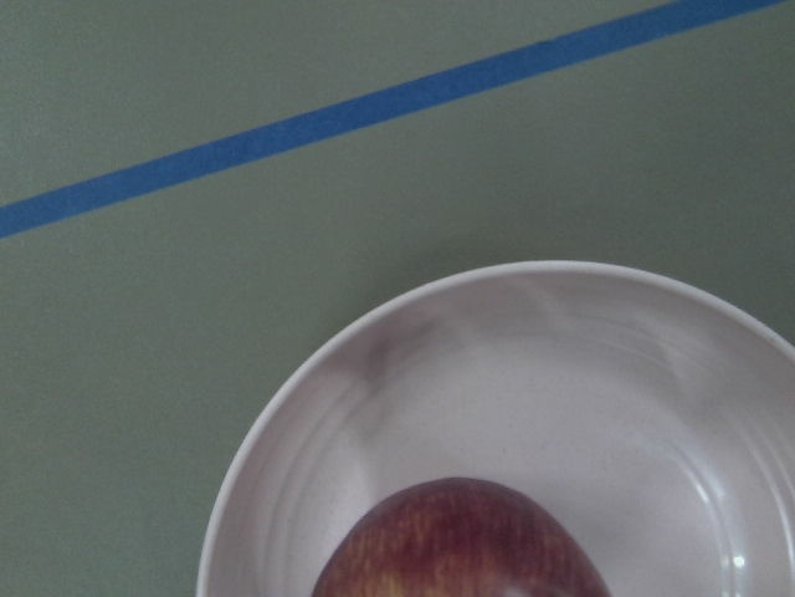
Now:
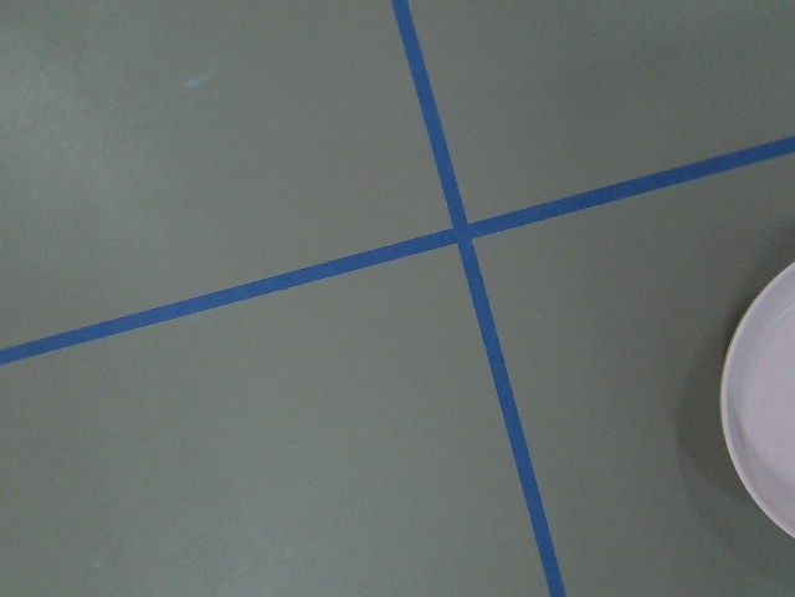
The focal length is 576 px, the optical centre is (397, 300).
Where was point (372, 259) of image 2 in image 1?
out of view
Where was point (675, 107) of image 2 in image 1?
[162, 38]
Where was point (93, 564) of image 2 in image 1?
out of view
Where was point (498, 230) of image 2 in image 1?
out of view
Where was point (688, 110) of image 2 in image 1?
[187, 42]
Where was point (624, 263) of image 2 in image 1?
[79, 336]
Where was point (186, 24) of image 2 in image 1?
out of view
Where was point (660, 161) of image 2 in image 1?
[138, 139]
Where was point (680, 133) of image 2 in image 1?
[173, 87]
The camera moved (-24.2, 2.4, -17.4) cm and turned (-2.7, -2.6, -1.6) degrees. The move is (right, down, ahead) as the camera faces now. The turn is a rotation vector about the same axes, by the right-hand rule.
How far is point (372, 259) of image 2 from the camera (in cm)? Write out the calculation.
In image 1: out of view, so can't triangulate
Depth: about 38.2 cm
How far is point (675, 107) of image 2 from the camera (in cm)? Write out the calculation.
In image 1: (162, 38)
Lens distortion: small
With the camera's turn undone = (162, 38) rotated by (2.7, 2.6, 1.6) degrees = (195, 3)
Shift in x = 195 - 675 = -480 px
Pixels from centre = 195 - 397 = -202 px
Depth = (focal length * move right - pixels from centre * move ahead) / shift = (576 * (-24.2) - (-202) * (-17.4)) / (-480) = (-13939.2 - 3514.8) / (-480) = -17454 / (-480) = 36.4 cm
